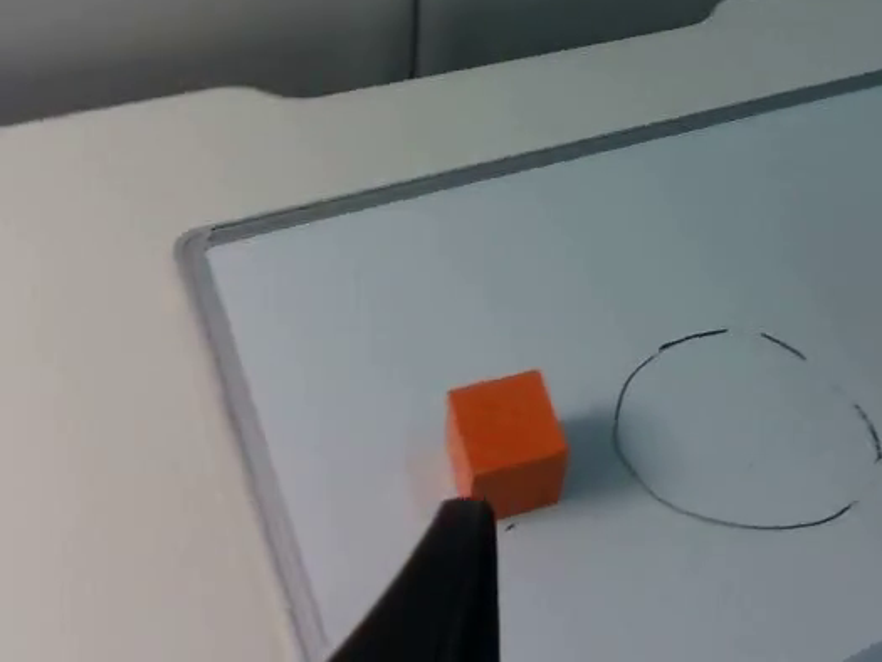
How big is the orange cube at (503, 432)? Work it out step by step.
Physical size ≈ 6.8 cm
Edges: (490, 379), (523, 511)
Size in pixels = √((523 - 490)² + (511 - 379)²) = 136 px
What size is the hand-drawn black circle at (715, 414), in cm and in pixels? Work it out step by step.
Physical size ≈ 13.1 cm
Edges: (651, 356), (832, 521)
Size in pixels = √((832 - 651)² + (521 - 356)²) = 245 px
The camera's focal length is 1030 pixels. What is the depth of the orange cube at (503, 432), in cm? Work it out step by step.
Depth = focal length × physical size / size in pixels = 1030 × 6.8 / 136 = 51.5 cm
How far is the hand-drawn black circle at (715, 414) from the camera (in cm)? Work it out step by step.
Depth = focal length × physical size / size in pixels = 1030 × 13.1 / 245 = 55.1 cm
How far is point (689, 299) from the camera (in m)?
0.62
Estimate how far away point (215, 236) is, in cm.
62.2
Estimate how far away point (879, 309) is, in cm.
63.7
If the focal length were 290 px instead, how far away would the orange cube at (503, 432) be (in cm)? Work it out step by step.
Depth = focal length × physical size / size in pixels = 290 × 6.8 / 136 = 14.5 cm
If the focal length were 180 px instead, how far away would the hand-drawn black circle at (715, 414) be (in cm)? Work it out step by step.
Depth = focal length × physical size / size in pixels = 180 × 13.1 / 245 = 9.6 cm
